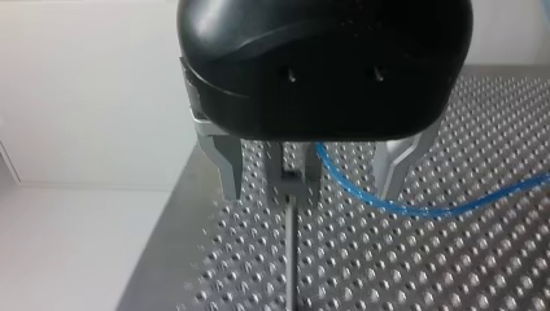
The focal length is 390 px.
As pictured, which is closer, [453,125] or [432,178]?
[432,178]

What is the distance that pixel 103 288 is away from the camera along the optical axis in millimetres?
1197

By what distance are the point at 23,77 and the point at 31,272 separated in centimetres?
63.4

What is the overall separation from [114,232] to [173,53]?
652 millimetres

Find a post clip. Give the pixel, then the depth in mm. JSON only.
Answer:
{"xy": [289, 180], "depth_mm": 217}

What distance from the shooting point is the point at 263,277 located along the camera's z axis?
1.045ft

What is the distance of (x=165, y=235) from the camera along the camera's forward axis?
0.361 meters

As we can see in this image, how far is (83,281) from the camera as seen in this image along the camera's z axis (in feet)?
3.983

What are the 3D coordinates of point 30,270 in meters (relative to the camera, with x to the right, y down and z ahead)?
(-0.786, 0.336, 1.253)

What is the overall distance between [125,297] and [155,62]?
3.464ft

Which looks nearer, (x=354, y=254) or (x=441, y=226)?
(x=354, y=254)

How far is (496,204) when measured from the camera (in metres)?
0.388

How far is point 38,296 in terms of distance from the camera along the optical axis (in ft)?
3.856

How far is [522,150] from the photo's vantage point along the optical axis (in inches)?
18.26

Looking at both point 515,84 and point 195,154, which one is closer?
point 195,154

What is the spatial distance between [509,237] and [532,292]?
0.059 meters

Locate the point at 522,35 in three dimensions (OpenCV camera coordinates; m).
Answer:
(0.649, -0.344, 1.053)

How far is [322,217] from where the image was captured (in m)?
0.377
